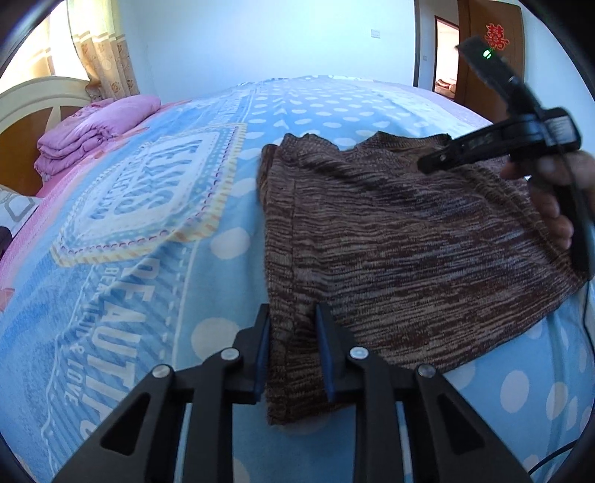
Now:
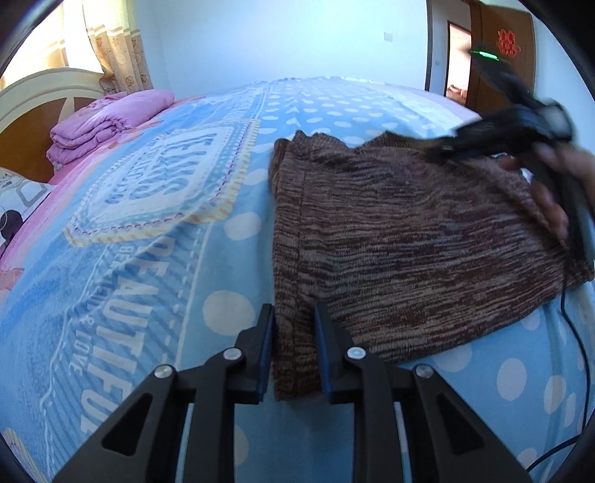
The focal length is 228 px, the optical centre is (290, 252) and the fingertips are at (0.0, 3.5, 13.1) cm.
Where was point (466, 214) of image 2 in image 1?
[470, 221]
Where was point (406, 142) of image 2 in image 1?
[399, 142]
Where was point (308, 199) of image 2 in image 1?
[299, 210]
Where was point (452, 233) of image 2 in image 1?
[458, 240]
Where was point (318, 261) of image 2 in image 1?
[313, 280]
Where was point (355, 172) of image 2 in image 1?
[348, 179]
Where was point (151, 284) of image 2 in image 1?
[138, 310]
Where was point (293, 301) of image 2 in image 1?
[290, 324]
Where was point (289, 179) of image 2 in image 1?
[279, 188]
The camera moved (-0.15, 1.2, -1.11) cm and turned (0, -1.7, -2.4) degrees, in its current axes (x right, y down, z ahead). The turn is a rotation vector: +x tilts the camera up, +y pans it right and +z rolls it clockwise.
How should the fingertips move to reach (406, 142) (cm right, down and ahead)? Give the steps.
In image 1: (399, 142)
Lens distortion: too large to triangulate
Estimated depth ≈ 24.8 cm
Right of the camera ≈ 15.5 cm
Down from the camera ≈ -14.7 cm
From the fingertips = (right, down, depth) − fingertips = (15.5, -14.7, 24.8) − (0.0, 3.5, 13.1) = (15.5, -18.2, 11.7) cm
Between the fingers? no
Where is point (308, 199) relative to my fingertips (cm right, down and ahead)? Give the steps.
In image 1: (299, 210)
Lens distortion: too large to triangulate
Estimated depth ≈ 17.3 cm
Right of the camera ≈ 1.4 cm
Down from the camera ≈ -4.2 cm
From the fingertips = (right, down, depth) − fingertips = (1.4, -4.2, 17.3) − (0.0, 3.5, 13.1) = (1.4, -7.7, 4.2) cm
Between the fingers? no
